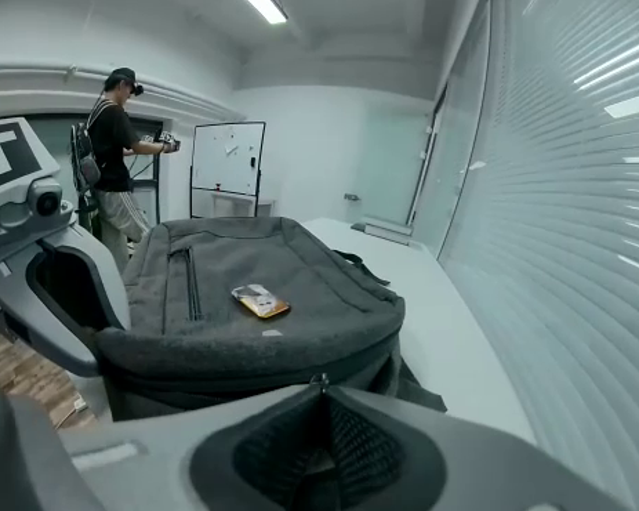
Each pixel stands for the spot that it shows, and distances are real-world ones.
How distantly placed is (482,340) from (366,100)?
3.295m

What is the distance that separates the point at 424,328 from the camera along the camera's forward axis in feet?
1.019

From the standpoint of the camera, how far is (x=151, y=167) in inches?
103.80

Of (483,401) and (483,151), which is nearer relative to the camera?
(483,401)

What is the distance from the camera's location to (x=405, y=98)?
243.3 centimetres

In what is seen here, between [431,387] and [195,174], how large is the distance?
367.8 cm

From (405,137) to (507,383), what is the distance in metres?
3.080

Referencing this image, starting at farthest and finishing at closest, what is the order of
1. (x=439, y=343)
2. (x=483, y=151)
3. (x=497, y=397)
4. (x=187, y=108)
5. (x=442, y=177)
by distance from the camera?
(x=187, y=108), (x=442, y=177), (x=483, y=151), (x=439, y=343), (x=497, y=397)

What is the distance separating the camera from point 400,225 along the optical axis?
96.2 centimetres

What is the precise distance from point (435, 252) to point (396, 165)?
223.9cm

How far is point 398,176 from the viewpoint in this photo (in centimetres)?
269.7

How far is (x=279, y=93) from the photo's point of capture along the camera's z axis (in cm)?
294.2

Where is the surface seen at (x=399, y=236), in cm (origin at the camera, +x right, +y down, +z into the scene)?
(37.4, -9.2, 94.7)

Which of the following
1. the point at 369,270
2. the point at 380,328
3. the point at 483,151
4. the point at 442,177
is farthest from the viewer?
the point at 442,177

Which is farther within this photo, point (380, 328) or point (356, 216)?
point (356, 216)

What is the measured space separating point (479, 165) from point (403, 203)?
7.375ft

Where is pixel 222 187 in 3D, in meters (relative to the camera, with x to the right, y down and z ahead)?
(-1.362, -0.990, 2.808)

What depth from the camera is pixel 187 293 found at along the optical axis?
246 millimetres

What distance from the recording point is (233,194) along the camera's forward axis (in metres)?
2.772

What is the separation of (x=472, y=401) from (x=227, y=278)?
34.6cm

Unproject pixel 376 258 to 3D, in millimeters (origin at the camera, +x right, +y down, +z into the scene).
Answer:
(173, 9, 627)

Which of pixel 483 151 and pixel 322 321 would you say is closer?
pixel 322 321

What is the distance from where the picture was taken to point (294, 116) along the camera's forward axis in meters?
2.954
